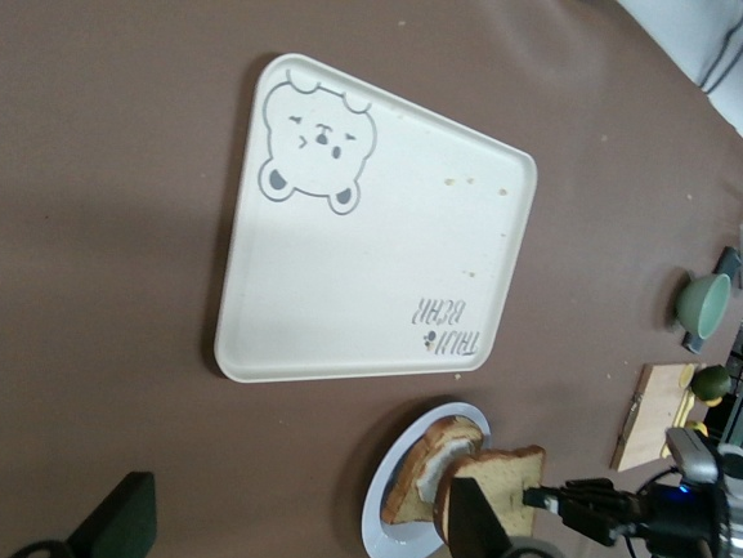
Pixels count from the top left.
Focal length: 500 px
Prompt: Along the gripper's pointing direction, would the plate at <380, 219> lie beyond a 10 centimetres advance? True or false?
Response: True

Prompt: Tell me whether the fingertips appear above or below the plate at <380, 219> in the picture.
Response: Below

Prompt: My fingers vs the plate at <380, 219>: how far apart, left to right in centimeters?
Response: 5.3 right

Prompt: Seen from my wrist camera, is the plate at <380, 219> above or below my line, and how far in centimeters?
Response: 12.5 up

